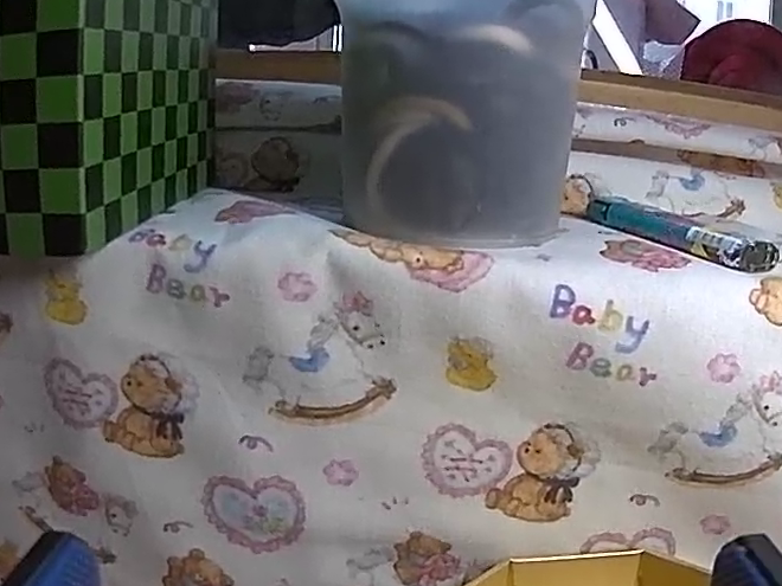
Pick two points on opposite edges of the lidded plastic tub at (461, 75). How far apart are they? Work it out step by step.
Real size ≈ 7.8 cm
Edge pixels: (341, 67), (577, 92)
Size in pixels = √((577 − 341)² + (92 − 67)²) = 237 px
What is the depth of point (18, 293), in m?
0.219
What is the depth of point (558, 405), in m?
0.223
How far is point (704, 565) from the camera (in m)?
0.241
